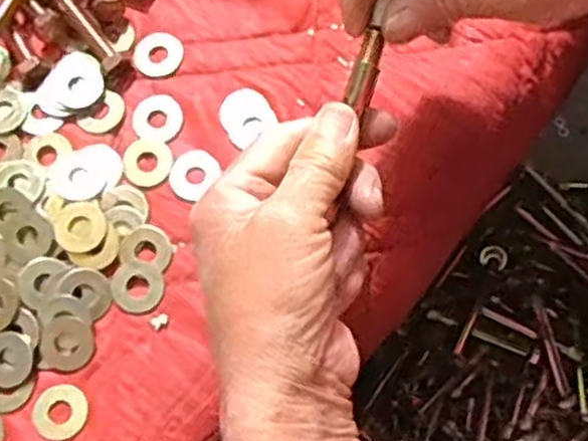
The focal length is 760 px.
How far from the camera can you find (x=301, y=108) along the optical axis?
0.384m

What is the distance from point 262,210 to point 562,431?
1.680 ft

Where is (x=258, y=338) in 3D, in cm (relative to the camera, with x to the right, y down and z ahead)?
(-1.2, 4.0, 25.8)

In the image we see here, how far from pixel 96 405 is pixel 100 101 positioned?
149mm

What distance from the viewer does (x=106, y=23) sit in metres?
0.406

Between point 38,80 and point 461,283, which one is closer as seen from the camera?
point 38,80

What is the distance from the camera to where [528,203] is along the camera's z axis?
776mm

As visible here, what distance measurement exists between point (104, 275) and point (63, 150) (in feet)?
0.220

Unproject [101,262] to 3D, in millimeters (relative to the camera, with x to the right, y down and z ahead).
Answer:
(-91, 20, 364)

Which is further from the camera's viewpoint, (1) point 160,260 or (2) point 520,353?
(2) point 520,353

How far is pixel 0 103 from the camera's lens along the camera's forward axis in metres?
0.391

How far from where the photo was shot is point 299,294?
0.260 meters

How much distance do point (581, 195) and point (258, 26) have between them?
505 millimetres

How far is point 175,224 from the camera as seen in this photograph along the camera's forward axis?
1.212ft

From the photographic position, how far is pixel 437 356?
671 mm

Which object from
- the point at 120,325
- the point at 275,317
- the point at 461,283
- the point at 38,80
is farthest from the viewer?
the point at 461,283

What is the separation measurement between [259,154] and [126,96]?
0.392ft

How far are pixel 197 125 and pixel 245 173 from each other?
9.7cm

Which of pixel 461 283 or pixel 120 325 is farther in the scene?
pixel 461 283

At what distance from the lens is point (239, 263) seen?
0.264 metres

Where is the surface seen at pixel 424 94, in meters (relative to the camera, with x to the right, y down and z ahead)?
(0.065, -0.062, 0.376)

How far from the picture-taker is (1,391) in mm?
352

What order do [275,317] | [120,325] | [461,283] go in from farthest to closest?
[461,283] → [120,325] → [275,317]
